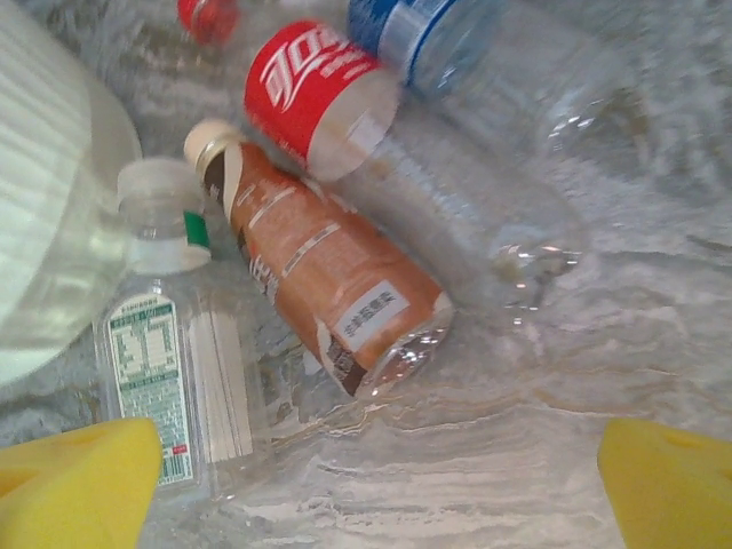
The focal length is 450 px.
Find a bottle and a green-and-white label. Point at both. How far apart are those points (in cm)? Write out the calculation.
Bottle: at (364, 309), depth ≈ 16.6 cm
Green-and-white label: at (143, 325), depth ≈ 18.6 cm
Gap in the image plane ≈ 9.3 cm
Depth gap = 18.6 − 16.6 = 2.0 cm
Straight-line distance = √(gap in the image plane² + depth gap²) = √(9.3² + 2.0²) = 9.5 cm
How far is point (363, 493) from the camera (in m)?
0.213
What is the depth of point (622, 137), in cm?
22.5
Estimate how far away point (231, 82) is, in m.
0.274
